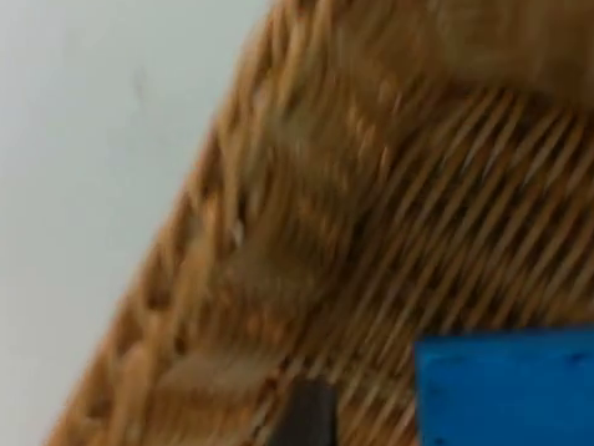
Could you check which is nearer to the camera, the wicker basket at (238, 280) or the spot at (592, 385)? Looks like the spot at (592, 385).
